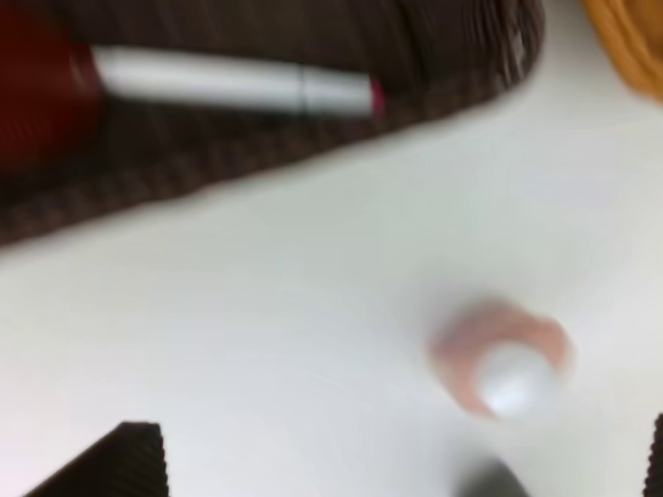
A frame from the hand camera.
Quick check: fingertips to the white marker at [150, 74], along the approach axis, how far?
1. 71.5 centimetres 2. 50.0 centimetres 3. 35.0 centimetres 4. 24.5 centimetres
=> 4
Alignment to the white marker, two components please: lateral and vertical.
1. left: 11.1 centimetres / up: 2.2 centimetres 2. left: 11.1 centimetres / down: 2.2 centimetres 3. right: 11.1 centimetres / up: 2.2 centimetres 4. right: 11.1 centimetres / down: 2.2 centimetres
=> 1
